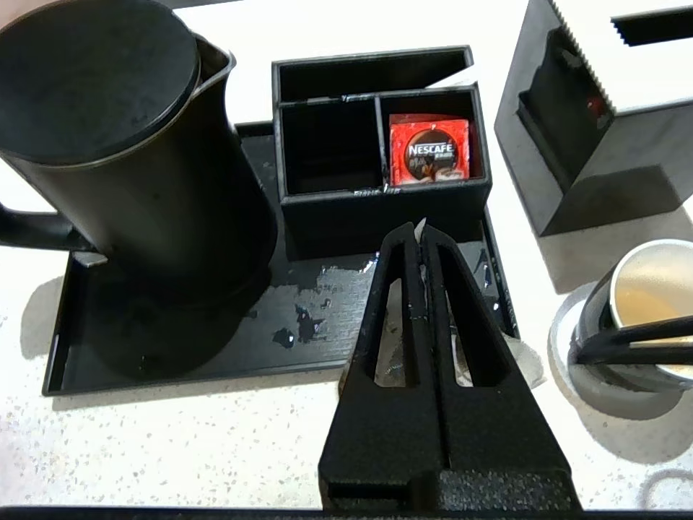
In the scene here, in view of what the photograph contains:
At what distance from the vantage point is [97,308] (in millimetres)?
387

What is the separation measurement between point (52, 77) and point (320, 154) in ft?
0.709

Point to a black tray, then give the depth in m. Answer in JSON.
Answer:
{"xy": [169, 361], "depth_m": 0.367}

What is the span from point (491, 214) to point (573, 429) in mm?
184

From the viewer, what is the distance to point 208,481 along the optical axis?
0.334 meters

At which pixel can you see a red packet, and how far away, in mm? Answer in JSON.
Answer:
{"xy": [430, 149], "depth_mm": 384}

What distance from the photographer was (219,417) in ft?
1.150

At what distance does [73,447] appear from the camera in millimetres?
349

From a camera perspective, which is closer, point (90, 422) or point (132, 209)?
point (132, 209)

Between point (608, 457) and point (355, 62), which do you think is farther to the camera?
point (355, 62)

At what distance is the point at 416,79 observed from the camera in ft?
1.289

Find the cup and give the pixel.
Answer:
[666, 310]

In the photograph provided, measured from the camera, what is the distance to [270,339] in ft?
1.211

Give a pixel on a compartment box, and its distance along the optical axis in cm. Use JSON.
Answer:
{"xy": [378, 151], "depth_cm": 37.1}

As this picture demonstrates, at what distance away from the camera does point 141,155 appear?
0.243 m

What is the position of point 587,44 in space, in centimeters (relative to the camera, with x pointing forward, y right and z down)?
(28.5, 15.2, -13.6)

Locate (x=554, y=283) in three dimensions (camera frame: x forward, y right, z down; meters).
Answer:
(0.376, 0.172, 0.019)

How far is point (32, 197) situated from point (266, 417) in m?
0.311

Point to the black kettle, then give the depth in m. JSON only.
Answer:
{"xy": [133, 165], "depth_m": 0.245}

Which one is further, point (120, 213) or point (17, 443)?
point (17, 443)

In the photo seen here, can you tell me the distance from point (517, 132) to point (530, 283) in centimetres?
13.1

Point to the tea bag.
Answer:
(521,359)

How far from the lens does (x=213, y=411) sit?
0.353 meters
